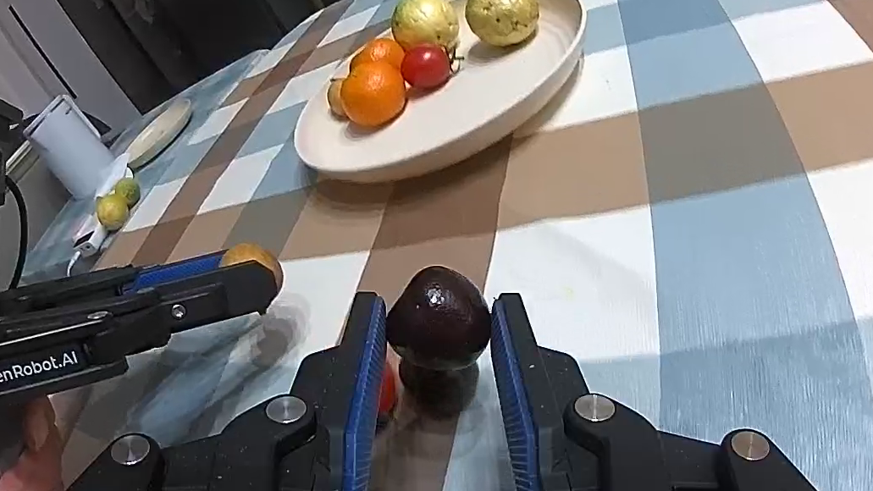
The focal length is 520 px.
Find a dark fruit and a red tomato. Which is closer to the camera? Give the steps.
Dark fruit: pixel (437, 322), depth ~ 11.8 cm
Red tomato: pixel (428, 63), depth ~ 32.3 cm
Compare the depths: 11.8 < 32.3
Closer: dark fruit
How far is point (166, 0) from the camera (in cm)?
216.6
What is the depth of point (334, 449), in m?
0.072
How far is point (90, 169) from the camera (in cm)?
101.8
